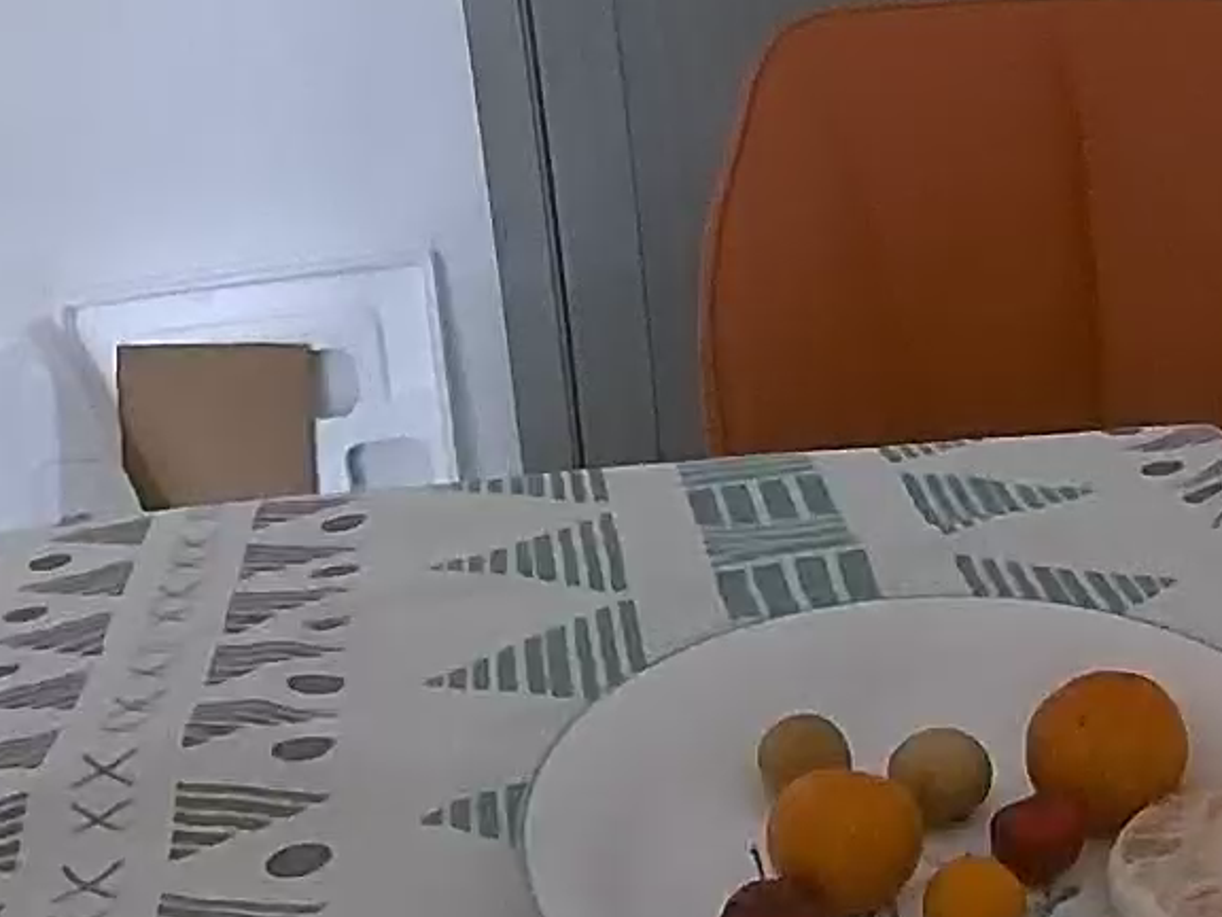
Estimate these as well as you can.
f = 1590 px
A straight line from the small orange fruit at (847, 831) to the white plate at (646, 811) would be 0.057 meters long.
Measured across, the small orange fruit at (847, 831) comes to 0.037 meters.
